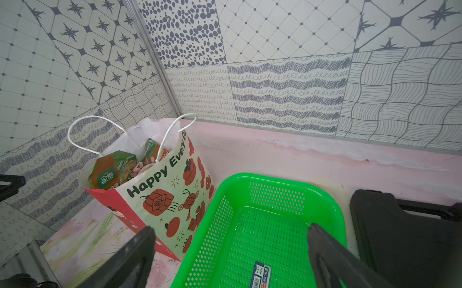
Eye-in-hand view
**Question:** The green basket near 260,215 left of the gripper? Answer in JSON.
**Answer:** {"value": false}

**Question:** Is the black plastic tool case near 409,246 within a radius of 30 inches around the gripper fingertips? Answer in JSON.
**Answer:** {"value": true}

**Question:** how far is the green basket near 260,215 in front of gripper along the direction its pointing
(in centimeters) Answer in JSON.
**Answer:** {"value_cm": 24.2}

